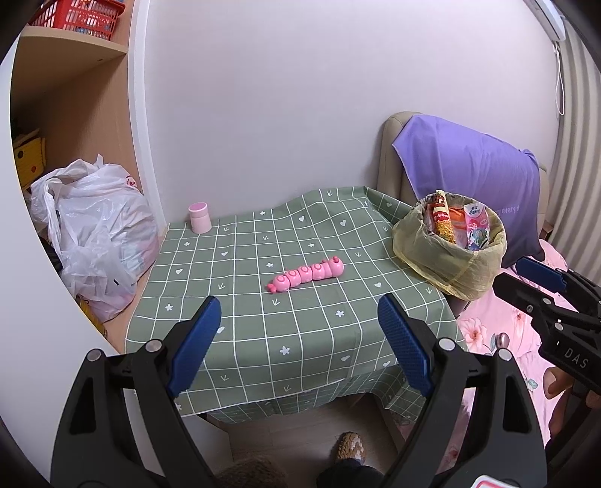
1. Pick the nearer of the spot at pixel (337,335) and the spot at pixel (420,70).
spot at pixel (337,335)
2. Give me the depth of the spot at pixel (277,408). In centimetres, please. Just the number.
47.9
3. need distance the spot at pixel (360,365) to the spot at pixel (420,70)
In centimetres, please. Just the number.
76.0
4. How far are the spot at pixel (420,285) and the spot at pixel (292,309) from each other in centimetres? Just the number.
24.8
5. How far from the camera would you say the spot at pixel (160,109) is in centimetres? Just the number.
39.9
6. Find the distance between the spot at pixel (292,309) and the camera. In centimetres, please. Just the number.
36.4
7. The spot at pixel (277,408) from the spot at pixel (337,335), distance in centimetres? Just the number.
34.8
